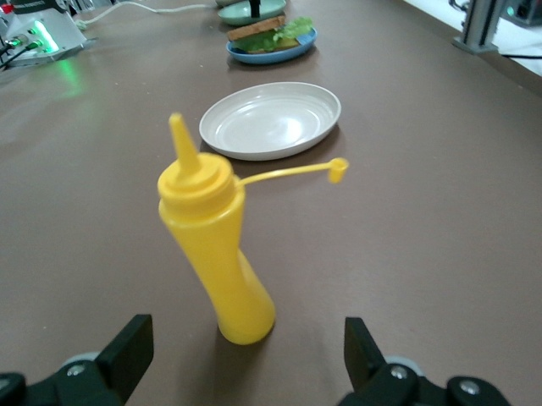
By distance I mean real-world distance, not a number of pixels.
Between the spot at pixel (16,174) and the spot at pixel (456,309), the distance is 59.5 cm.
The depth of the spot at pixel (16,174) exceeds that of the spot at pixel (274,307) by 22.2 cm.
Seen from the camera, the spot at pixel (267,42) lies at a depth of 67.0 cm.
Along the camera's viewing axis, the spot at pixel (528,112) is 42.1 cm out.
The depth of the spot at pixel (295,271) is 29.3 cm.
